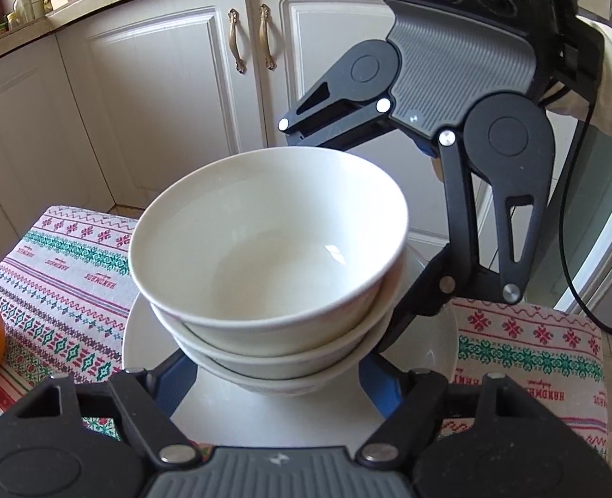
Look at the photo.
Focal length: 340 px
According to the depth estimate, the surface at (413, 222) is 809 mm from the camera.
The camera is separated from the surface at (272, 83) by 663 mm.
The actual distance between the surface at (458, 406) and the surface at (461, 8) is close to 153 mm.
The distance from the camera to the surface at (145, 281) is 106 mm.
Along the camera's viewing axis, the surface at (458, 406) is 96 mm out.
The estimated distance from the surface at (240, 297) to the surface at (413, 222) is 728 mm.
